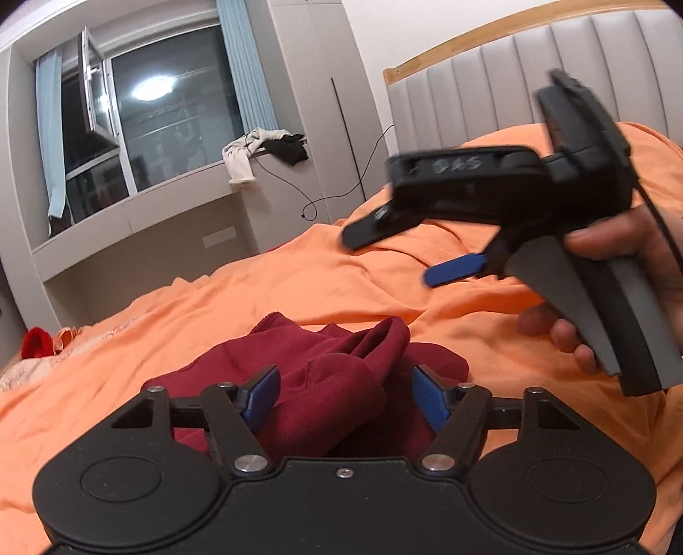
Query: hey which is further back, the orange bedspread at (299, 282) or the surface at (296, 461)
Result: orange bedspread at (299, 282)
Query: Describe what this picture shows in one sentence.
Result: A dark red cloth lies on an orange-covered bed in front of a black gripper, while a hand on the right holds a second black gripper device, with a window and a padded headboard in the background.
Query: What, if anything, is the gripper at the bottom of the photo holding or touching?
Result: It seems to be at a dark red cloth
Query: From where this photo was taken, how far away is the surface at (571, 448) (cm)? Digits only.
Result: 5.7
